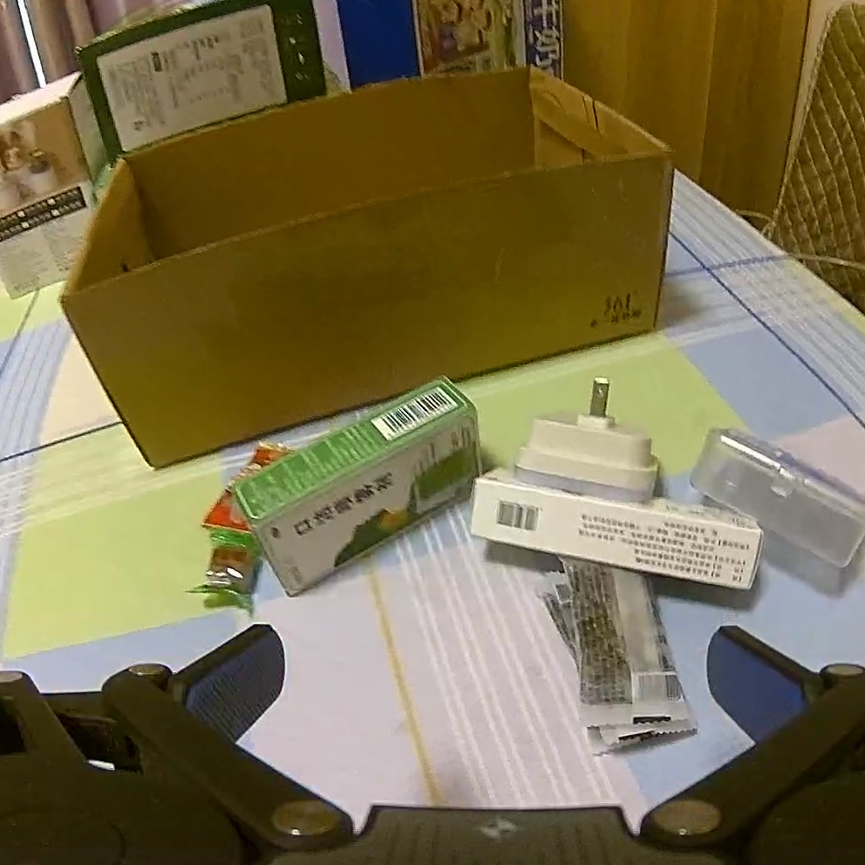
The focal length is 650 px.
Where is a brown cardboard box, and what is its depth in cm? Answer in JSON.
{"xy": [308, 260], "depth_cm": 29.7}
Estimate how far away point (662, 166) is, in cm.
32.4
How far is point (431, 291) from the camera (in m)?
0.336
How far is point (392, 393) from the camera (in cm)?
38.1
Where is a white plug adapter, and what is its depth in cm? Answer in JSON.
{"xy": [589, 452], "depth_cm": 28.2}
